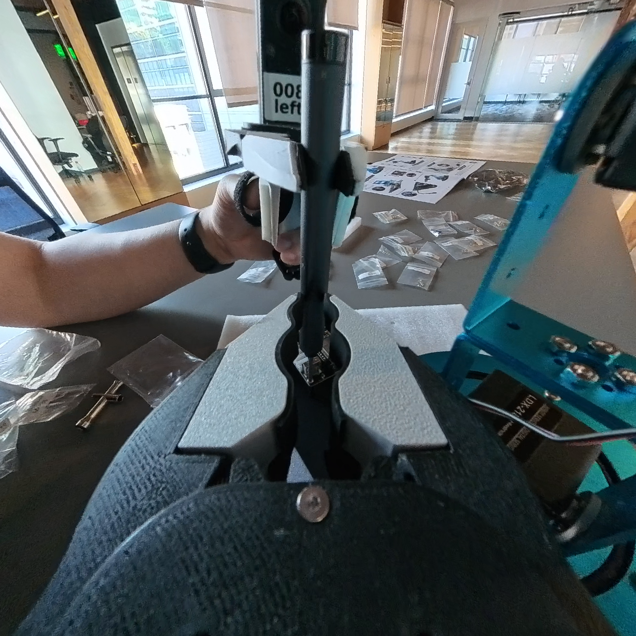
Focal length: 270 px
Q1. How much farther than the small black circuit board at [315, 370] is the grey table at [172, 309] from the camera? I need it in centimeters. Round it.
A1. 13cm

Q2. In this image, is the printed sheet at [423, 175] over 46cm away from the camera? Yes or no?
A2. yes

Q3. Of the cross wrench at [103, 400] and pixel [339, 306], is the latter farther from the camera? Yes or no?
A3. no

